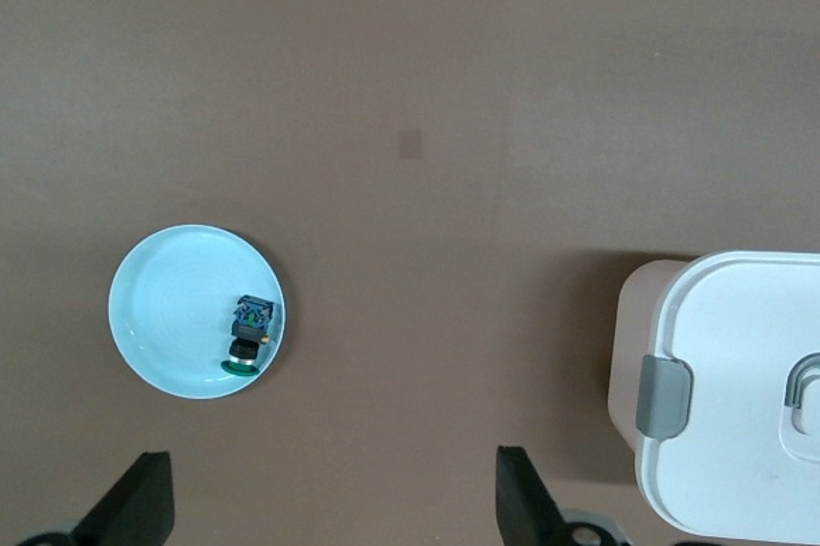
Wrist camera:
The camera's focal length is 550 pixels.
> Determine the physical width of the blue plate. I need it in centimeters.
18.2 cm
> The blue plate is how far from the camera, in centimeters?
58.0 cm
